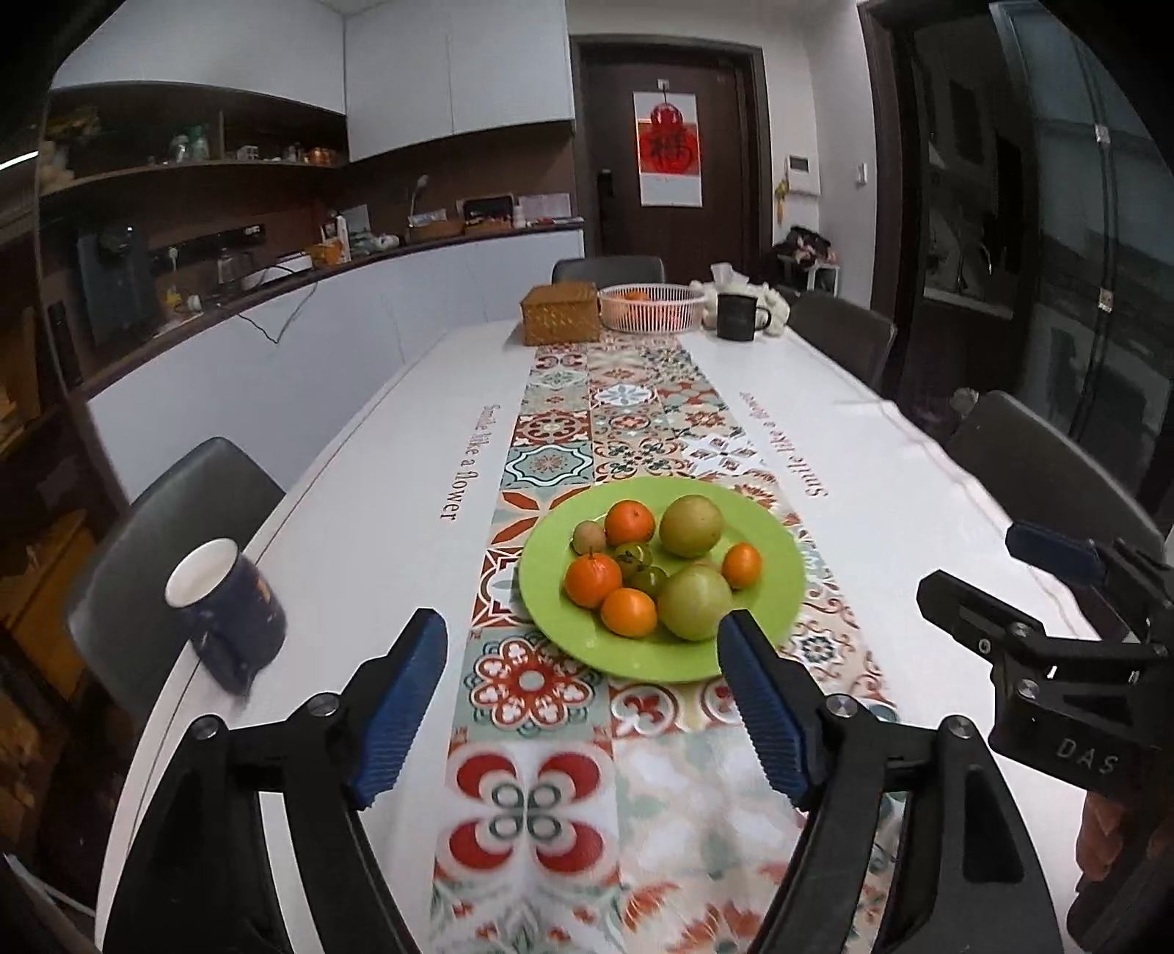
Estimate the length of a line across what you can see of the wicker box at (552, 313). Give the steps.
Real size ~ 15.5 cm
Opposite edges: (522, 316), (598, 310)
Apparent size = sqrt((598 - 522)**2 + (316 - 310)**2) = 76 px
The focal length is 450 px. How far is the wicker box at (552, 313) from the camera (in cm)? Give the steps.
Depth = focal length * real size / apparent size = 450 * 15.5 / 76 = 91.8 cm
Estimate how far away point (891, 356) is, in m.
1.650
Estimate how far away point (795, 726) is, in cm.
7.1
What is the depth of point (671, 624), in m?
0.274
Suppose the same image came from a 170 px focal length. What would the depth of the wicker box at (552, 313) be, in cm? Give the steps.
Depth = focal length * real size / apparent size = 170 * 15.5 / 76 = 34.7 cm
